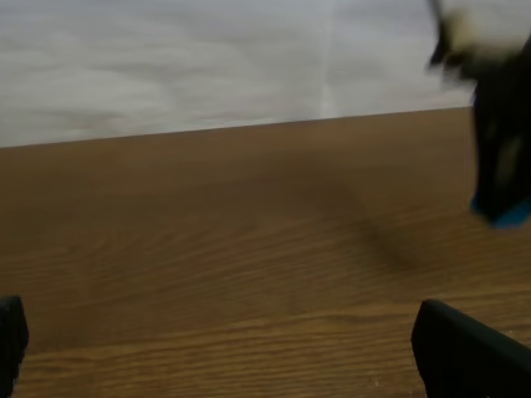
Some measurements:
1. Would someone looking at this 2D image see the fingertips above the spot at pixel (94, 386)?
yes
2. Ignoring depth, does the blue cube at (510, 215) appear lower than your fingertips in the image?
no
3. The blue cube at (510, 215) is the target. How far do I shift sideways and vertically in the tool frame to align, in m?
0.186 m to the right and 0.069 m down
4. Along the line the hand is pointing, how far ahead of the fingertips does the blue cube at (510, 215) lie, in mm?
168 mm
